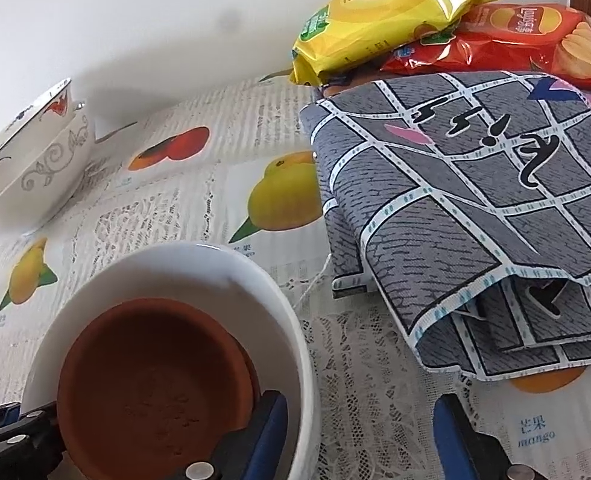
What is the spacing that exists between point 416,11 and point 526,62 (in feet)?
0.299

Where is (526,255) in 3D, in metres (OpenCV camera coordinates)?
(0.072, 0.002, 0.101)

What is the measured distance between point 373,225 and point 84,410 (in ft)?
0.403

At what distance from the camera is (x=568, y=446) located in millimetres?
97

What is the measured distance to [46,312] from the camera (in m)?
0.236

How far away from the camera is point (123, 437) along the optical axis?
10.9cm

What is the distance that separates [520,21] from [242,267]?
302 mm

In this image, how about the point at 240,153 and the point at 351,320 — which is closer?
the point at 351,320

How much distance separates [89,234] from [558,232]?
1.038 feet

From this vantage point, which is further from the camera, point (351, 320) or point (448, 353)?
point (351, 320)

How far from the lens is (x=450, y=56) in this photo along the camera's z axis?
258mm

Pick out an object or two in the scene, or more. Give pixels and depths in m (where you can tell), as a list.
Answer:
- white bowl [287, 319]: 0.103 m
- table [391, 336]
- folded grey patterned cloth [505, 199]: 0.145 m
- brown clay bowl [155, 391]: 0.120 m

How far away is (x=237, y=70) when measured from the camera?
1.334 feet

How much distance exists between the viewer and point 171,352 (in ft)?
0.409

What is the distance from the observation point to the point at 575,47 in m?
0.191

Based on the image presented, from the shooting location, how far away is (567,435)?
0.100m

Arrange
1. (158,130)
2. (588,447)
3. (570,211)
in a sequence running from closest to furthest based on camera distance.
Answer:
(588,447) → (570,211) → (158,130)

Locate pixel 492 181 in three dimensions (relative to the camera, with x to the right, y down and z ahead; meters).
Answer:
(0.089, -0.030, 0.155)
